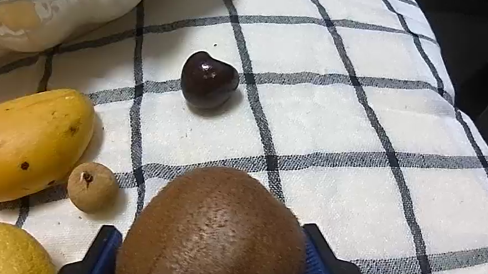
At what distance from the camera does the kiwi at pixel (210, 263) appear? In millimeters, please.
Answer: 85 mm.
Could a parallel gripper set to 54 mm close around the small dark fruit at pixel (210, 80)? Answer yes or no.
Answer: Yes.
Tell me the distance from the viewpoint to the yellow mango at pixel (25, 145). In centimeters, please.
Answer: 13.1 cm.
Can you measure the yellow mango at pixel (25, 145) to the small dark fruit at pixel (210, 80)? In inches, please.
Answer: 3.5 in.
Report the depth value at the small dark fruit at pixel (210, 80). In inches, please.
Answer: 6.3 in.
